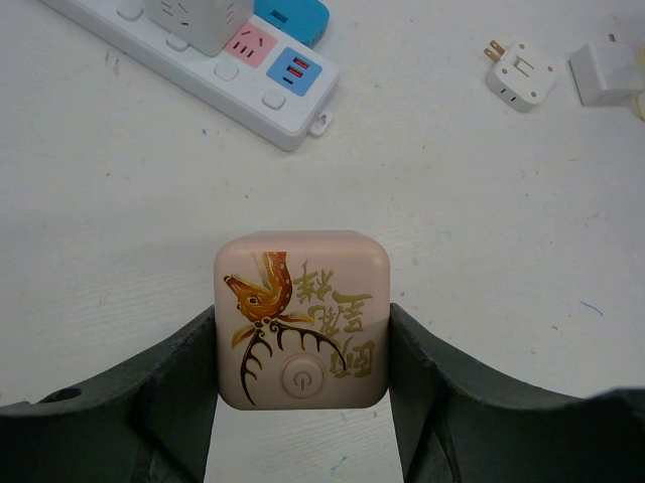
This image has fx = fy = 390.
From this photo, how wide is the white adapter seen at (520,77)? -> ~7.3cm
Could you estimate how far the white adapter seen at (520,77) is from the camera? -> ~37.2cm
